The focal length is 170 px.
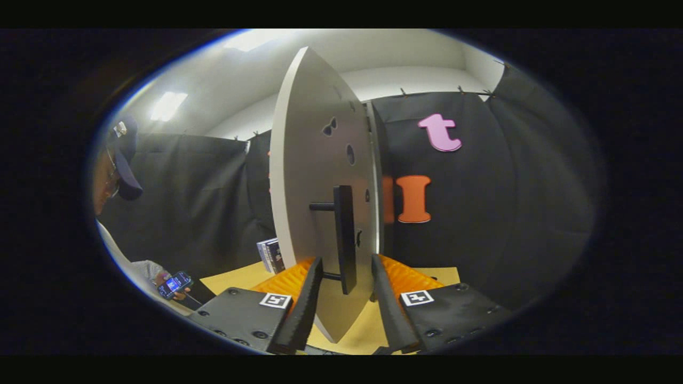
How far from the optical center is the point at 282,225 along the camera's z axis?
11.6 cm

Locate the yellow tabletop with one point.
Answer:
(363, 334)

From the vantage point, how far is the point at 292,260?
0.117 meters

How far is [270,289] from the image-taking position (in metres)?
0.079

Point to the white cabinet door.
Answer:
(314, 175)
